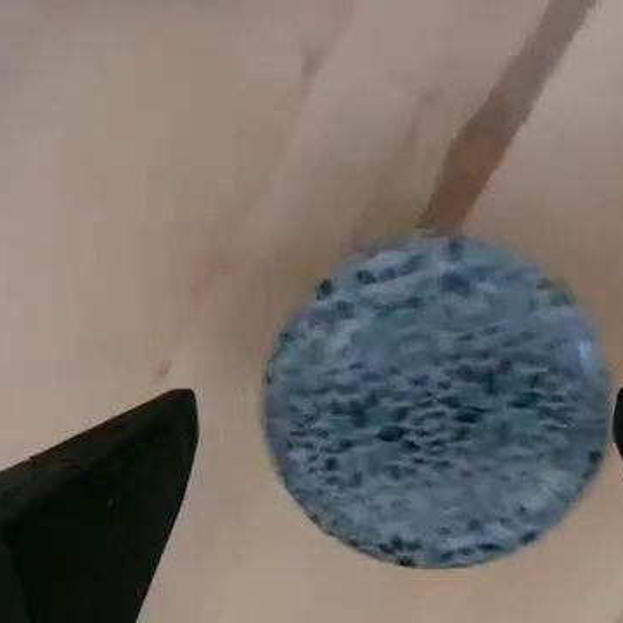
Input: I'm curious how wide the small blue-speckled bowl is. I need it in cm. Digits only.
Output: 5.9
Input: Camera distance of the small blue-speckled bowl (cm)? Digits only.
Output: 9.4
